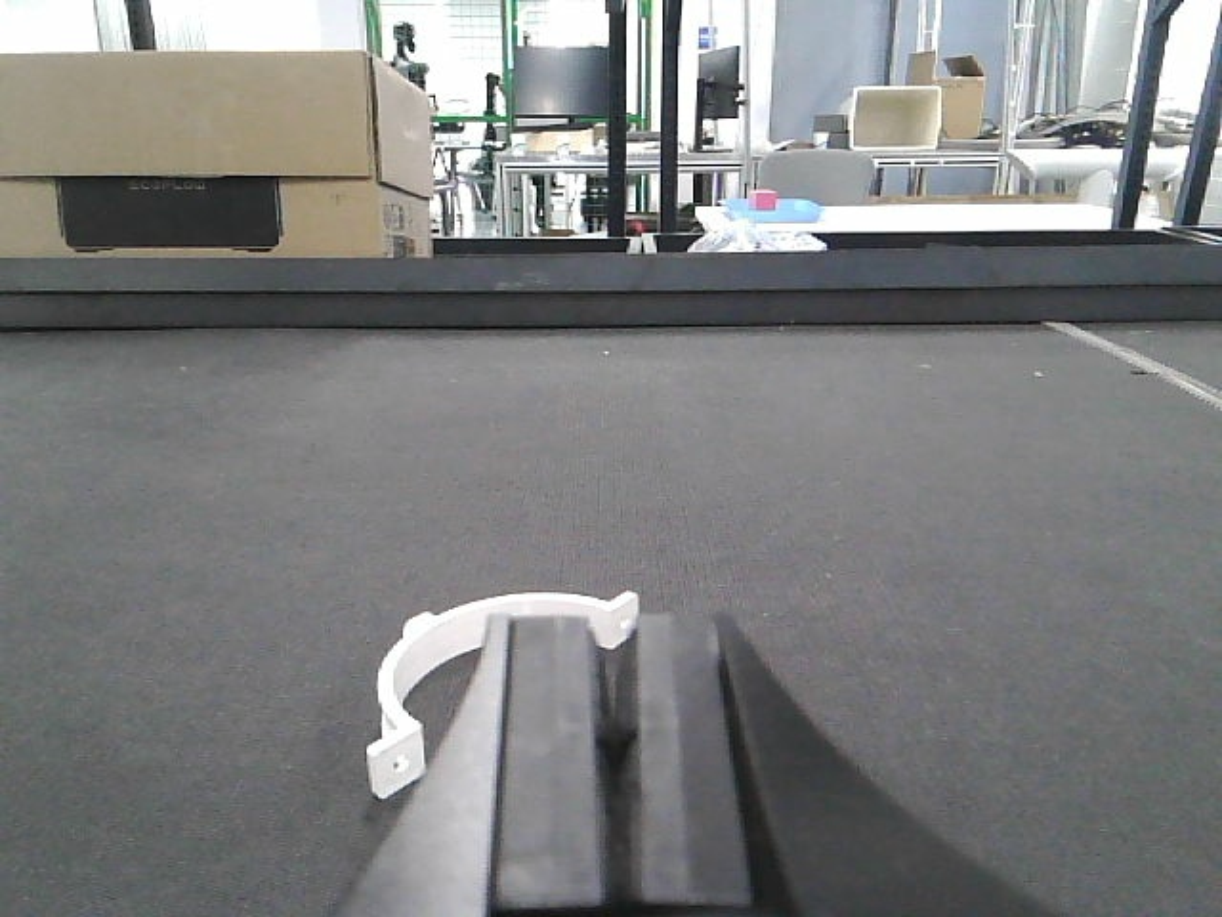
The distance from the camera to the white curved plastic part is 34.0 cm.
